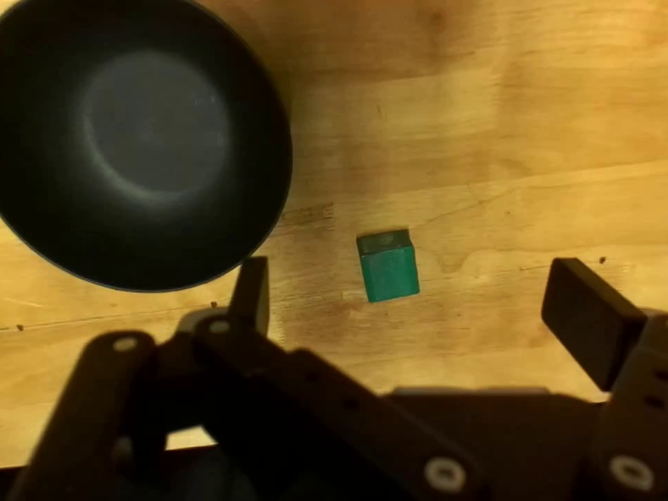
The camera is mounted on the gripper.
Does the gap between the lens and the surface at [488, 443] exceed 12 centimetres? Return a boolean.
False

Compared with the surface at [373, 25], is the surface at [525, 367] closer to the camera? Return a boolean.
False

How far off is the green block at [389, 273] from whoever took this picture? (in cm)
Its depth is about 36.0 centimetres.

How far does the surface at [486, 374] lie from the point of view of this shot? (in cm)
Estimated at 43.1 centimetres.

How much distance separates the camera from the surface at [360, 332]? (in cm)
About 40.6 centimetres.

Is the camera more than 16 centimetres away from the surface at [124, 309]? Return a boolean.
True

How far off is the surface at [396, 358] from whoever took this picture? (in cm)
Depth: 41.9 centimetres.

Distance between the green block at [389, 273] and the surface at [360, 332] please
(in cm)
Looks like 7.0 centimetres.

